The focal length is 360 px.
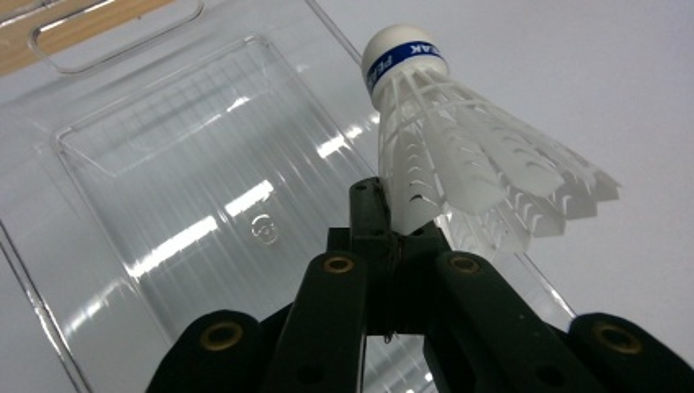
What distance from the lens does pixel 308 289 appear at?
0.068 meters

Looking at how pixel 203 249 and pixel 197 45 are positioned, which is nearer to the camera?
pixel 203 249

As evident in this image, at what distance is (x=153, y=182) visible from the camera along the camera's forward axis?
0.710 feet

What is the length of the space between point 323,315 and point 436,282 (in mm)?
27

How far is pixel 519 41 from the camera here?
275 mm

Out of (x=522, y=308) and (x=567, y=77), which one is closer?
(x=522, y=308)

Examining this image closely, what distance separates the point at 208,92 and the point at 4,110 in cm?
12.3

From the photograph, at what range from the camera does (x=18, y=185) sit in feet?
0.683

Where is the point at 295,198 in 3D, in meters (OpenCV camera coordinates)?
(-0.032, 0.001, 0.222)

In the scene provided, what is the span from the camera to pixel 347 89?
248 mm

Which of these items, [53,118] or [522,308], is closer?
[522,308]

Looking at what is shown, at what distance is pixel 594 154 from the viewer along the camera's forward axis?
0.252m

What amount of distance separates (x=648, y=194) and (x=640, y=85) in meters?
0.090

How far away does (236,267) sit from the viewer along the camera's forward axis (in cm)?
20.7

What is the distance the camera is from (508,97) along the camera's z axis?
0.259 metres

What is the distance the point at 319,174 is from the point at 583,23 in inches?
9.92

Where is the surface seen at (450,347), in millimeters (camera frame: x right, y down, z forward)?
(21, 30, 70)
